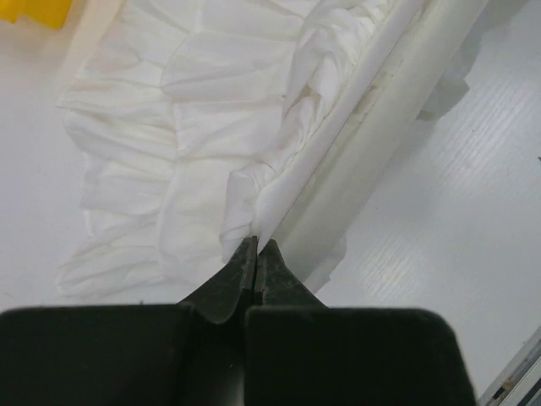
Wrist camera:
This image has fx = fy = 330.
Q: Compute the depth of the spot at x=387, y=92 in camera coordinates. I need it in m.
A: 0.145
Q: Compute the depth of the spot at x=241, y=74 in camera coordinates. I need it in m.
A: 0.257
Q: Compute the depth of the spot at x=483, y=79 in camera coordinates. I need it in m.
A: 0.240
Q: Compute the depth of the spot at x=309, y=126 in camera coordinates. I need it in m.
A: 0.155
